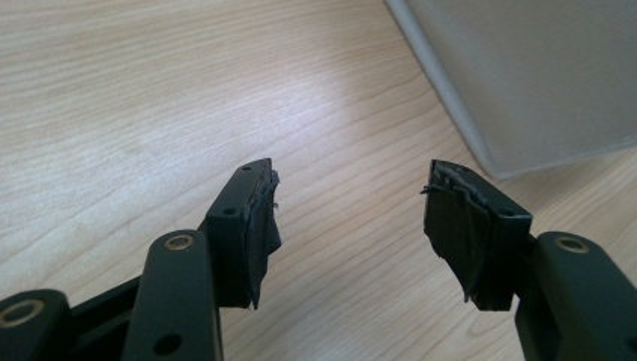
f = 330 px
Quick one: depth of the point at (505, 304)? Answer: Around 3.1 inches.
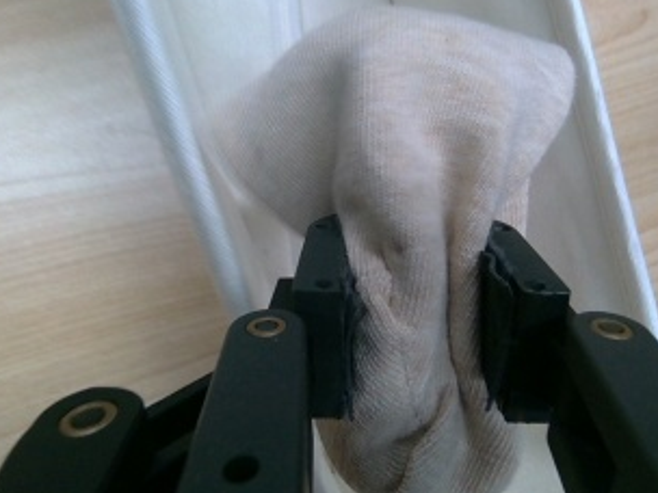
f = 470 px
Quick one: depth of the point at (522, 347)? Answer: Around 3.1 inches.
